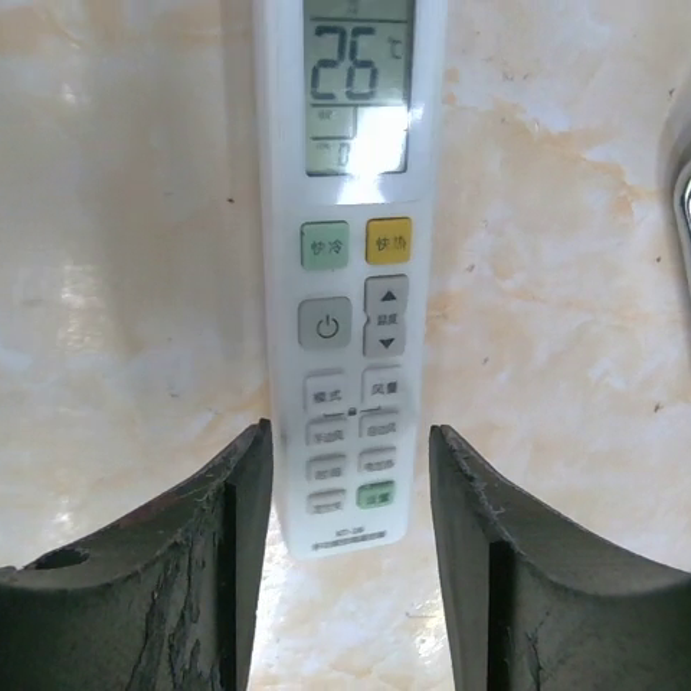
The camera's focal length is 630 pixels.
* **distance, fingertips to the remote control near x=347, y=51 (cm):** 8.3
